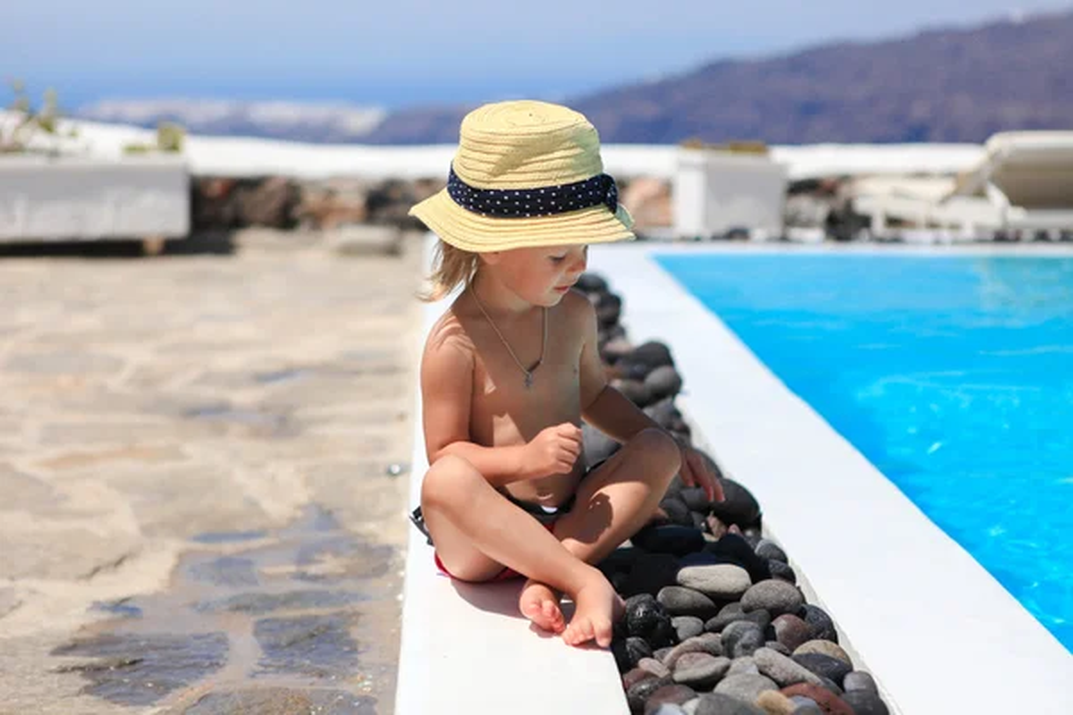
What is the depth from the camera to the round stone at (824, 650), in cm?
243.9
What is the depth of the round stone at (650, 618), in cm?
258.2
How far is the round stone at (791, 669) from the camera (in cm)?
230.9
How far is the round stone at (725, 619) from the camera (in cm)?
264.8
